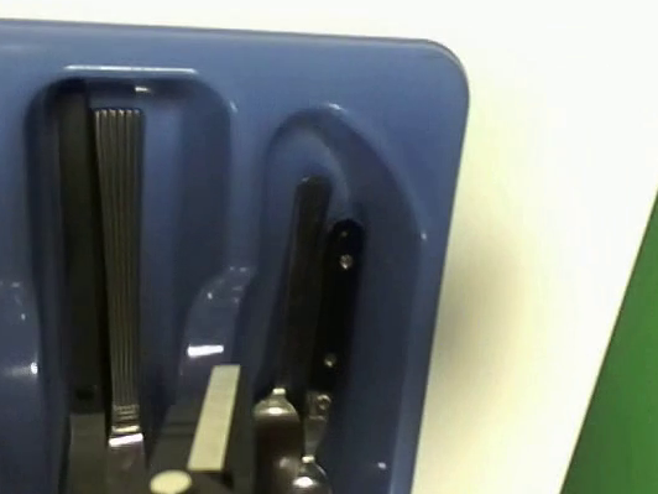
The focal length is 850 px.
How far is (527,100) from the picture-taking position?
0.333 m

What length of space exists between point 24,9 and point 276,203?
0.308 feet

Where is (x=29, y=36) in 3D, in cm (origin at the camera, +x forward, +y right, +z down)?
(21.3, -7.5, -5.2)

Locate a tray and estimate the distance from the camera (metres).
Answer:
(353, 73), 0.248 metres

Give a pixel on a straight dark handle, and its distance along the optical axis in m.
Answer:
[78, 247], 0.253 m

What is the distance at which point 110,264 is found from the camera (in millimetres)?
262

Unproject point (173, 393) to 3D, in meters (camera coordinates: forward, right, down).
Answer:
(0.297, -0.055, 0.052)

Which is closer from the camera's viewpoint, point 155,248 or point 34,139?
point 34,139

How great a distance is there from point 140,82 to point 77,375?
0.338 feet

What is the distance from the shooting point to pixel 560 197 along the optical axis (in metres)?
0.354

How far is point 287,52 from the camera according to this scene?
239 millimetres

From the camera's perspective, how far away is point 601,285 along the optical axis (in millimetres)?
377

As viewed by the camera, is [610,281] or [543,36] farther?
[610,281]

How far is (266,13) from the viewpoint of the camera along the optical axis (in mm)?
282

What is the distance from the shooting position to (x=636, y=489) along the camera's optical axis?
415 millimetres

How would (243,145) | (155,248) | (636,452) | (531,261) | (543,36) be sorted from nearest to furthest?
1. (243,145)
2. (155,248)
3. (543,36)
4. (531,261)
5. (636,452)

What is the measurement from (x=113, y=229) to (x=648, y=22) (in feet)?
0.741

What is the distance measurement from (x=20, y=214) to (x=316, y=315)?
111mm

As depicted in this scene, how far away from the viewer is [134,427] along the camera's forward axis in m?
0.290
